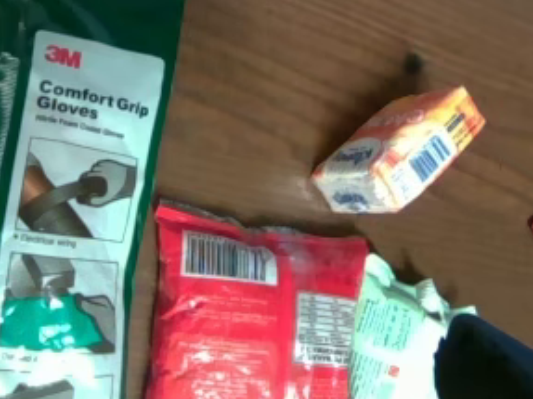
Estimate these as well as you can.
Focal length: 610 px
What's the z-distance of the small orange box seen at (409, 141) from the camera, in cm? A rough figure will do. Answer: 28 cm.
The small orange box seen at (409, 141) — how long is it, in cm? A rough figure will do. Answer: 9 cm.
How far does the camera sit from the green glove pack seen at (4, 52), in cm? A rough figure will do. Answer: 25 cm.
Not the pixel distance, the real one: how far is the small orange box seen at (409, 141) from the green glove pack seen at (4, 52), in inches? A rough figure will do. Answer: 7 in.
